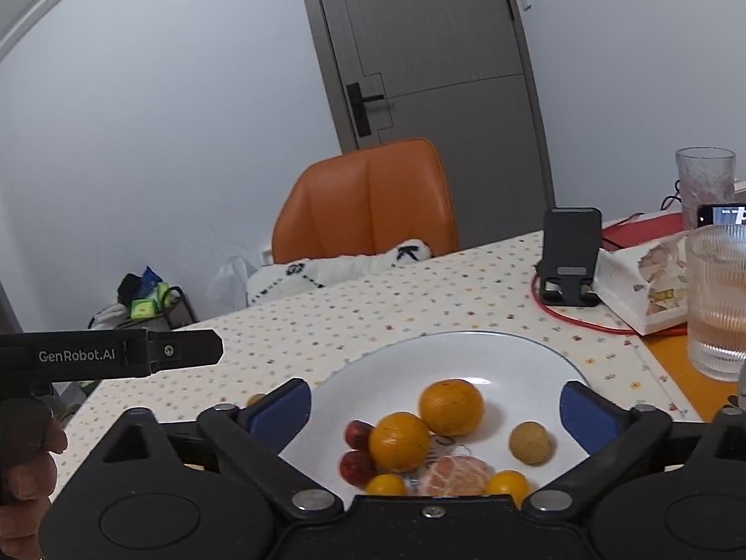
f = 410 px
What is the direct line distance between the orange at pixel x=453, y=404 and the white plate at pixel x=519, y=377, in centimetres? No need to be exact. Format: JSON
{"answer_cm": 6}
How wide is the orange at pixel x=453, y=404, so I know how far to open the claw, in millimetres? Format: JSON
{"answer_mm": 42}
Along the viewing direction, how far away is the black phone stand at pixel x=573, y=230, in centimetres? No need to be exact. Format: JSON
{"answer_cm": 42}
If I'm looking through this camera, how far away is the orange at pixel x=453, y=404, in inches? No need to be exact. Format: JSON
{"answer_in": 10}
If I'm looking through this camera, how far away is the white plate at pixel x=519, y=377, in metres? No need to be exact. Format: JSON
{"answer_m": 0.28}
